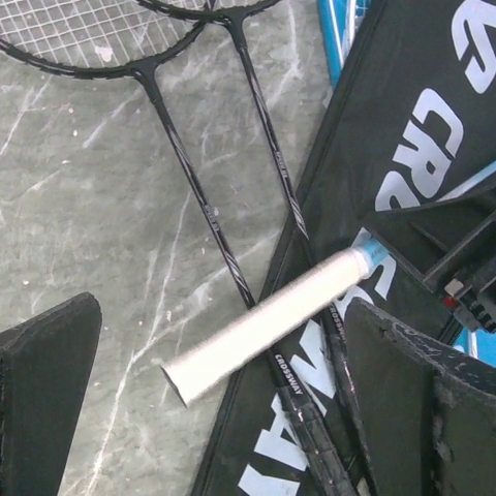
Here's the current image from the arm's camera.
To get the black racket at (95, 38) over to the white grip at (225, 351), would it have to go right or left in the image?
right
Gripper fingertips to the black cover at (408, 64), straight line: more than 50 cm? Return a boolean.
false
Considering only the vertical axis of the image, is the black cover at (408, 64) down or up from the white grip?
up
To get the white grip onto the black racket, is the required image direction down or up?
up
